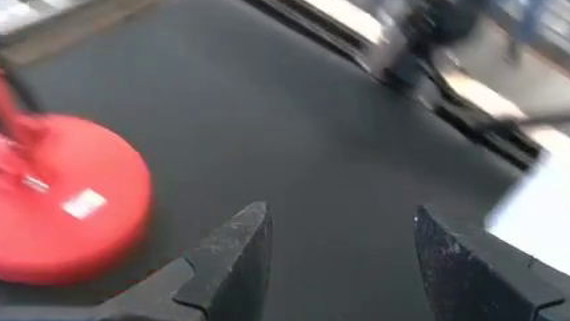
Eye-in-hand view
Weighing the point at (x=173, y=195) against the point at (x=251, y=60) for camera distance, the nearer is the point at (x=173, y=195).
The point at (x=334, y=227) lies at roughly 46cm from the camera.
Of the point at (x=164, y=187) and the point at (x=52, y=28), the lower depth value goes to the point at (x=164, y=187).
